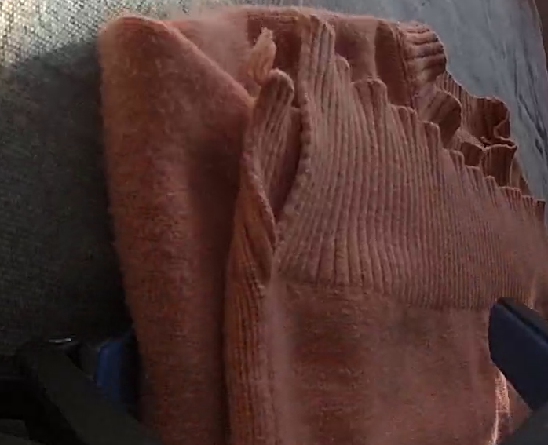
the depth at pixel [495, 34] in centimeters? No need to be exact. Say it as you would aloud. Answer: fifty centimetres
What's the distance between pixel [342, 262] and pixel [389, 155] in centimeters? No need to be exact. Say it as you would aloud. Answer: six centimetres
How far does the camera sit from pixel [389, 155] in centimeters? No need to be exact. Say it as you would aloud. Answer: twenty-two centimetres
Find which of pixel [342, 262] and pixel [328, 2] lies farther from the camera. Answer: pixel [328, 2]
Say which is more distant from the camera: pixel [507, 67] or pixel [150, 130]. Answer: pixel [507, 67]
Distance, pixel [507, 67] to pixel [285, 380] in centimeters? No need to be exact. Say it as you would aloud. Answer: fifty centimetres
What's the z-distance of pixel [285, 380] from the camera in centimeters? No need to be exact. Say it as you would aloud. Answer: fifteen centimetres
